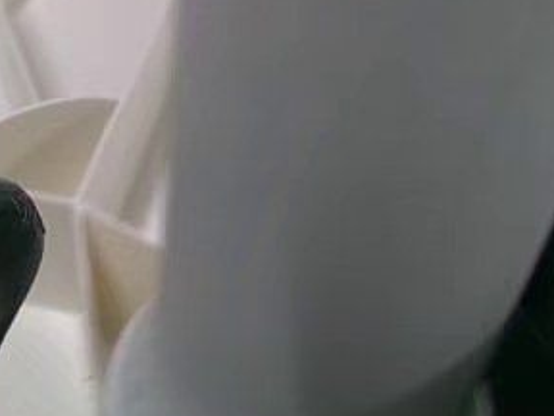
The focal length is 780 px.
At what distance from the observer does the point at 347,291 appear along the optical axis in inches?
2.67

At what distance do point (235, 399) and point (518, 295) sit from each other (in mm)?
30

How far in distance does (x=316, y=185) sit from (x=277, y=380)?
0.072ft

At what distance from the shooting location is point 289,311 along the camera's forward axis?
0.228 feet

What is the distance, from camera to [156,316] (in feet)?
0.272

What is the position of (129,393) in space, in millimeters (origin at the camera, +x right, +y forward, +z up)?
(-16, 87, -20)

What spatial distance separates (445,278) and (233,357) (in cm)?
2.1

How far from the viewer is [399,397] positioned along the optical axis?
0.077 metres

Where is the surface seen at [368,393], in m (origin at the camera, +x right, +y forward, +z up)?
(0.008, 0.076, -0.017)

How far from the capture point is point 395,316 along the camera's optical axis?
70 millimetres

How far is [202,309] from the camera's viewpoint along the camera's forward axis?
0.074 metres

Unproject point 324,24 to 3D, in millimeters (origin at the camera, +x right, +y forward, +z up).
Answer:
(3, 56, 13)

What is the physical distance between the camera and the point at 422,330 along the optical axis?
0.073m

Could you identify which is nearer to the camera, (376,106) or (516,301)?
(376,106)

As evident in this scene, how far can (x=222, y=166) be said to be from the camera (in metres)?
0.063

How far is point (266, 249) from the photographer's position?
66mm

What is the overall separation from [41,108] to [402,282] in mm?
116
